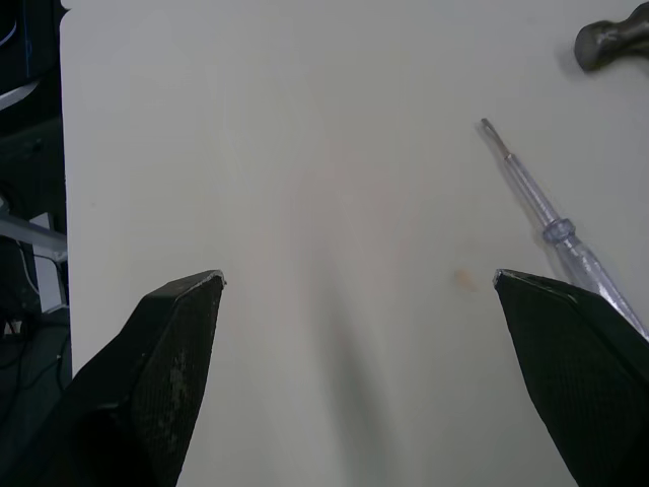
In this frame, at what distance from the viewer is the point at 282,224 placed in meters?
0.216

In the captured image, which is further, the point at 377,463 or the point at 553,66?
the point at 553,66

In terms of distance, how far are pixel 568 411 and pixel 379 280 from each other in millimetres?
124

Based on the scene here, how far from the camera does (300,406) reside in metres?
0.185

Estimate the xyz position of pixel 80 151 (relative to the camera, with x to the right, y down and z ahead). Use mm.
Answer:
(-168, -64, 272)

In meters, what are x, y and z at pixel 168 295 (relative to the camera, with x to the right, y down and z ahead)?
(-0.030, 0.010, 0.075)

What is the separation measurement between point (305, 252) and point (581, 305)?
0.147 metres

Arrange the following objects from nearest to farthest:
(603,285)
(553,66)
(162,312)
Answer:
1. (162,312)
2. (603,285)
3. (553,66)

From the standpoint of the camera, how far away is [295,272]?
0.206m

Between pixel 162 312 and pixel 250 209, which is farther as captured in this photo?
pixel 250 209

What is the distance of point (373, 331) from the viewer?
188 mm

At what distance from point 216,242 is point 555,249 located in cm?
17.0

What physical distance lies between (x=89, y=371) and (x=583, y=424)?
81mm

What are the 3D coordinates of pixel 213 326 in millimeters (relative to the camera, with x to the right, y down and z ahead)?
(-27, 19, 95)

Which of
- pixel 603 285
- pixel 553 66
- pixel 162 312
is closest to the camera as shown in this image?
pixel 162 312

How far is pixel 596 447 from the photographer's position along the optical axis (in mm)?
65

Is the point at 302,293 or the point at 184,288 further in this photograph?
the point at 302,293

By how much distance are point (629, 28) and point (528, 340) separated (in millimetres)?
183

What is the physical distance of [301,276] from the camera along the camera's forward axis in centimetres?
20.4

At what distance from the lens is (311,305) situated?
19.8 centimetres

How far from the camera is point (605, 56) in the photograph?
0.190m

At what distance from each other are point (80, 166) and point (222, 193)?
4.49 inches

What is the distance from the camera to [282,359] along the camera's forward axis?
0.193 m
